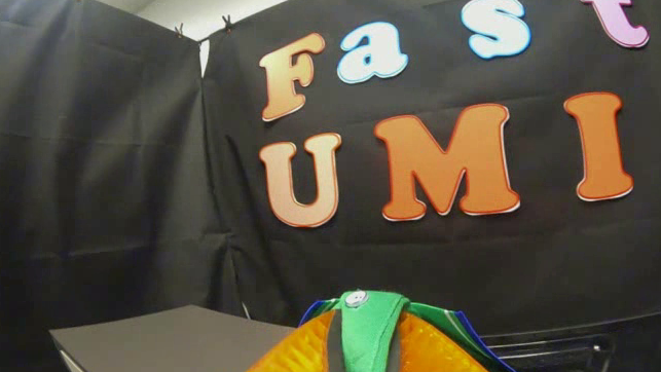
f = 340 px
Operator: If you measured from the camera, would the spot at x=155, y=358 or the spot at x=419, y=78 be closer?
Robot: The spot at x=155, y=358
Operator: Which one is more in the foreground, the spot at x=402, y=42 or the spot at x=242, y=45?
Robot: The spot at x=402, y=42
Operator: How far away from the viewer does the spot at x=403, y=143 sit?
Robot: 98.9 cm
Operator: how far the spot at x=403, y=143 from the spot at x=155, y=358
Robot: 88.8 cm
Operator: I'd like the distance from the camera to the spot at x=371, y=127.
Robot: 105.1 cm
